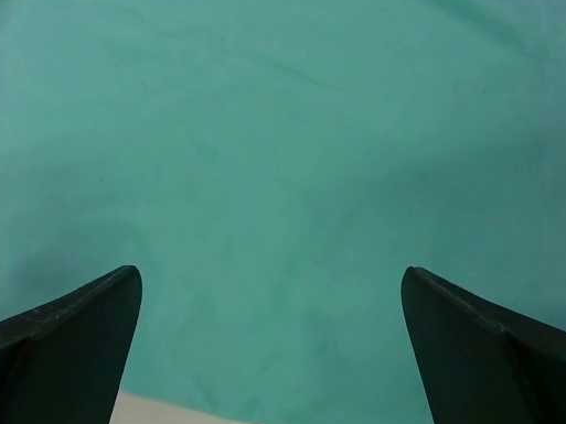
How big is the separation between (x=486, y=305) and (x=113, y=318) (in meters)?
0.10

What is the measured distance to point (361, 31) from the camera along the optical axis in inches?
12.07

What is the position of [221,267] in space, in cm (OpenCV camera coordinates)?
(-4.6, 4.1, 32.2)

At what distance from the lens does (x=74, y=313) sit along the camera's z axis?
0.328 ft

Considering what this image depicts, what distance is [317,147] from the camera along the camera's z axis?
0.31m

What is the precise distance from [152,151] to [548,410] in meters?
0.34

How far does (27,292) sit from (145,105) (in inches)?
8.22

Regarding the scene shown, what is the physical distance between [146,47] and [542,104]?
1.031 ft

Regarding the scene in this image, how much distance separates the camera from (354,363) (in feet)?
0.90

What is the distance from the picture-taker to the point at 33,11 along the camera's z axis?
458 millimetres

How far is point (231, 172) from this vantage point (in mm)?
331

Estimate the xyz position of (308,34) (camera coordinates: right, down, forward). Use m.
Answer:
(0.019, -0.132, 0.323)

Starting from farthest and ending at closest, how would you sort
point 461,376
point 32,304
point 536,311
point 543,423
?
point 32,304 → point 536,311 → point 461,376 → point 543,423

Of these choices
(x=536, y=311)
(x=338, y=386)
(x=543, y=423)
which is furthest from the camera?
(x=338, y=386)

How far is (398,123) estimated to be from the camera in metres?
0.29

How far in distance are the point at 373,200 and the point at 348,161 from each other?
0.108 ft

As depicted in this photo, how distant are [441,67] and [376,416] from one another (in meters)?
0.22

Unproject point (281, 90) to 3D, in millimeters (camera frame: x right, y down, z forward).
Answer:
(-1, -90, 324)

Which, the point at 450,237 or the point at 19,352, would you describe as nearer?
the point at 19,352

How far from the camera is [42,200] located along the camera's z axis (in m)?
0.41

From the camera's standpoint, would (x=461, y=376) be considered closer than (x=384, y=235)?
Yes

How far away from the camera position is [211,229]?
0.33m

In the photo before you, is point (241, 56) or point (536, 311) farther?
point (241, 56)
